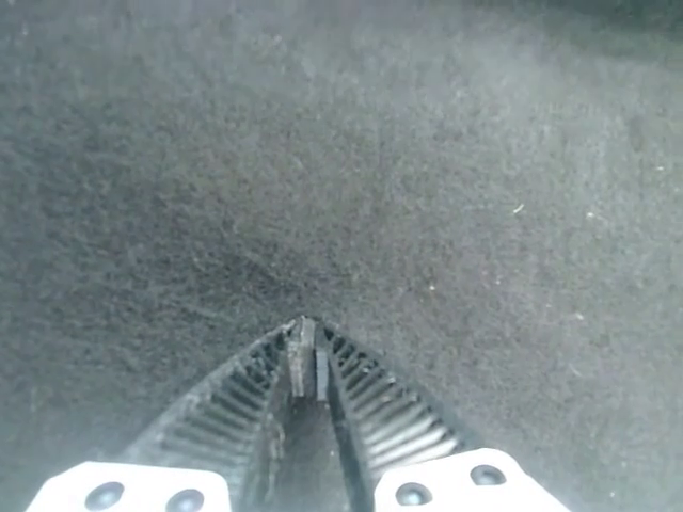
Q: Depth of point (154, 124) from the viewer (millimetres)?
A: 114 millimetres
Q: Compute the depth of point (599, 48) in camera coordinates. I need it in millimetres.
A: 122 millimetres
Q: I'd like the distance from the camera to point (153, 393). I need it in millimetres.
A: 122 millimetres
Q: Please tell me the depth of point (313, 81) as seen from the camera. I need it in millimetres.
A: 115 millimetres
